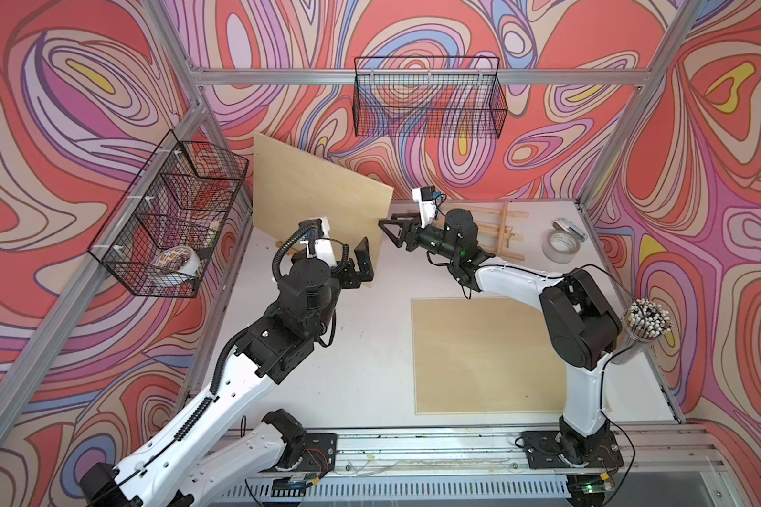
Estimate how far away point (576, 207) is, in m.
1.229
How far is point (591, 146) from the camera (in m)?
1.097
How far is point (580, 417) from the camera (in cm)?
62.7
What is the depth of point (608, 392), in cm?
83.8
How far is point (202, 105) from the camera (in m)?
0.937
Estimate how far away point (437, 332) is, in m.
0.915
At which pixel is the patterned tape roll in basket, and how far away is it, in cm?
(185, 260), 72.6 cm
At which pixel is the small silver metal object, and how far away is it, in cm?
(563, 224), 113.1 cm
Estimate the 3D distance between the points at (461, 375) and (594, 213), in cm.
76.3
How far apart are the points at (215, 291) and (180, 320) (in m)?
0.195
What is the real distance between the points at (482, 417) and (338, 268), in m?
0.520
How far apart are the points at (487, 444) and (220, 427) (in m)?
0.577
